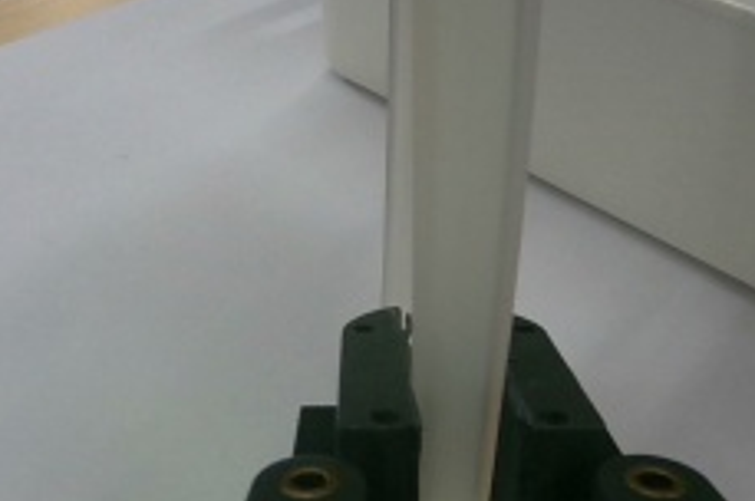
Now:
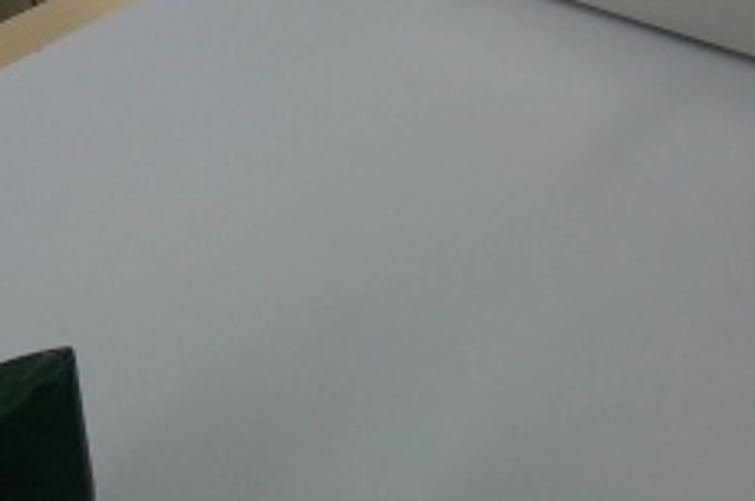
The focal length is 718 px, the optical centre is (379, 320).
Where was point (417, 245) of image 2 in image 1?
[181, 455]
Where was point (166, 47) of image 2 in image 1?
out of view
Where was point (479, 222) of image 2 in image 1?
[267, 425]
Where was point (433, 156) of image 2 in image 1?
[233, 322]
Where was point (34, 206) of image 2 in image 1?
out of view
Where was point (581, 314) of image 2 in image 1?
out of view
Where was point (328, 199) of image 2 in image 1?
[88, 374]
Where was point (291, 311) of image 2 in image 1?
out of view
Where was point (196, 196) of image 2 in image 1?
out of view
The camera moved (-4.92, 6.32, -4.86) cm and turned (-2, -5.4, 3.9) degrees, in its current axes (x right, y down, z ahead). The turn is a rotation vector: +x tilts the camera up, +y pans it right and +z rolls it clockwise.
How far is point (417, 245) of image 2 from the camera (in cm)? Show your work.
Match in image 1: (181, 455)
Lens distortion: small
Without the rotation = (181, 455) rotated by (2, 5.4, -3.9) degrees = (262, 437)
Parallax in y = 437 − 245 = 192 px
Pixels from centre = 437 − 320 = 117 px
Depth = (focal length × move down − pixels from centre × move ahead) ÷ parallax = (718 × 6.32 − 117 × (-4.86)) ÷ 192 = (4537.76 − (-568.62)) ÷ 192 = 5106.38 ÷ 192 = 26.6 cm
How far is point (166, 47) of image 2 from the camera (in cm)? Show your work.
Match in image 1: out of view, so can't triangulate
Depth ≈ 37.4 cm
